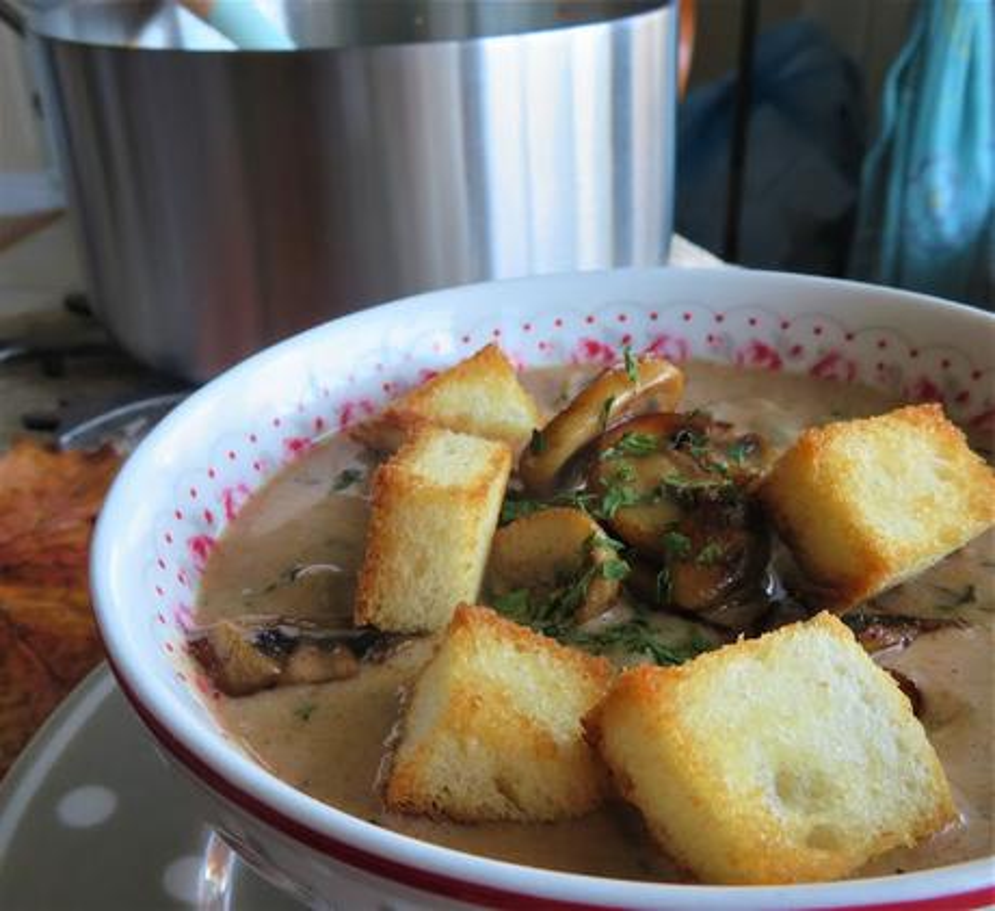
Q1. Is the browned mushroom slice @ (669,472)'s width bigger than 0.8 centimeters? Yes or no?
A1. yes

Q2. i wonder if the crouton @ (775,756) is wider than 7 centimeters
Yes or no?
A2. no

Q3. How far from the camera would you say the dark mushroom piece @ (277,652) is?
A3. approximately 20.3 centimeters

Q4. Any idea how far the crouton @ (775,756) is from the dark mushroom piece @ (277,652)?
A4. approximately 5.9 centimeters

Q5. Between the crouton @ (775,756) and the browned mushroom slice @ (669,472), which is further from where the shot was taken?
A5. the browned mushroom slice

